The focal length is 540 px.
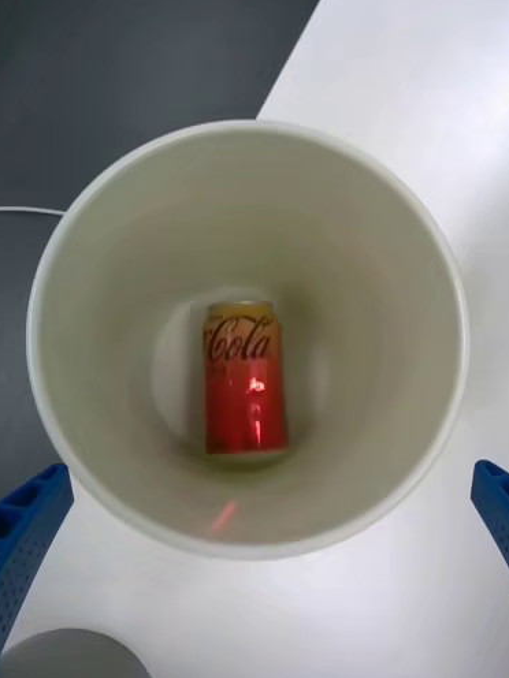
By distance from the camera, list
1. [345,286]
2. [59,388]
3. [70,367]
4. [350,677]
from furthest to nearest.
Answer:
[350,677] > [345,286] > [70,367] > [59,388]

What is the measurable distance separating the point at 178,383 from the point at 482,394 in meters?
0.28

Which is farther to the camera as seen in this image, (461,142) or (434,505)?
(461,142)

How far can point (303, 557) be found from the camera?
0.47 meters

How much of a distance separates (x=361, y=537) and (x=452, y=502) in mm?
89

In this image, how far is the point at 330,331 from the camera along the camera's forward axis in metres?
0.44

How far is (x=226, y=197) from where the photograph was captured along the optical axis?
0.33 m

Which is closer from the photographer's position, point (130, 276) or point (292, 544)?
point (292, 544)

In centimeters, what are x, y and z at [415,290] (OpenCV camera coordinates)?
(8.8, -2.7, 29.1)

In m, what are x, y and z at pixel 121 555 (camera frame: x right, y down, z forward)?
(-0.111, 0.181, 0.456)

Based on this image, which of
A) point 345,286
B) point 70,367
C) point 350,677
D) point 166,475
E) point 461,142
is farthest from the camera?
point 461,142

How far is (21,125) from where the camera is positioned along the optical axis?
1327 mm

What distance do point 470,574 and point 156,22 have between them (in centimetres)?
148.6

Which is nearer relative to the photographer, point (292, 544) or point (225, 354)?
point (292, 544)

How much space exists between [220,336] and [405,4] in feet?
1.51

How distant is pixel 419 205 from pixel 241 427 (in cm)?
19.8

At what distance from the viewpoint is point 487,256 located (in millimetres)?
530

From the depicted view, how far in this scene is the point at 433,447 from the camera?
245 mm

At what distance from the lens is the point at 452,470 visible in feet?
1.60

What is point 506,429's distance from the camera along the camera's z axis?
19.59 inches

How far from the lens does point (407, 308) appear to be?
306mm

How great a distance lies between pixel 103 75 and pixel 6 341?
71.7 cm

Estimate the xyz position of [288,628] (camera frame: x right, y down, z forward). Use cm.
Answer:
(2.8, 24.2, 45.3)
